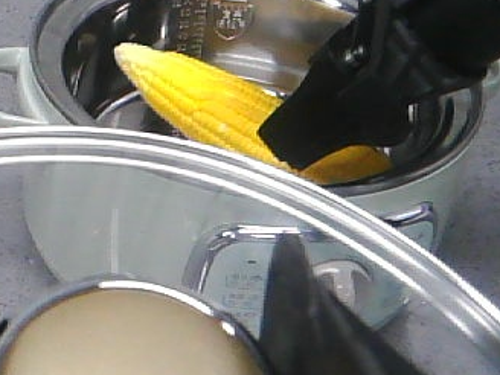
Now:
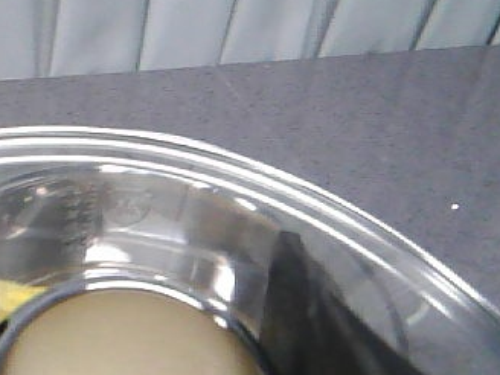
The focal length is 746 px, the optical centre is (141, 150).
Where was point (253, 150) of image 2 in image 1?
hidden
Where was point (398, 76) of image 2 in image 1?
out of view
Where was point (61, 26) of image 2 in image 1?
out of view
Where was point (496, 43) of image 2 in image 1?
out of view
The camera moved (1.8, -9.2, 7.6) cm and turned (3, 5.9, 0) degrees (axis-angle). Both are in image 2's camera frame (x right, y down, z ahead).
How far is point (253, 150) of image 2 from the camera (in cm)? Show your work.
In image 1: hidden, so can't triangulate
Depth ≈ 67.6 cm
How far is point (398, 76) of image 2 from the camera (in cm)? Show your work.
In image 1: out of view, so can't triangulate
Depth ≈ 83.7 cm
